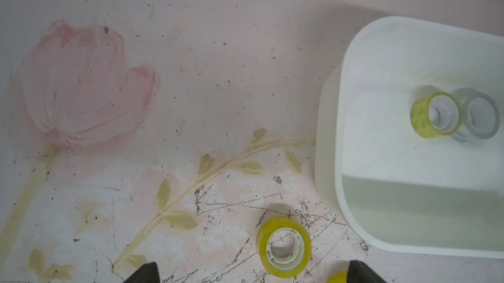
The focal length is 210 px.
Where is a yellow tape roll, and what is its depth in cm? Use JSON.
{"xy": [286, 266], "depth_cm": 19.1}
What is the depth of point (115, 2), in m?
0.195
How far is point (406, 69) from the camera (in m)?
0.213
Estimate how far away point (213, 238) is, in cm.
19.7
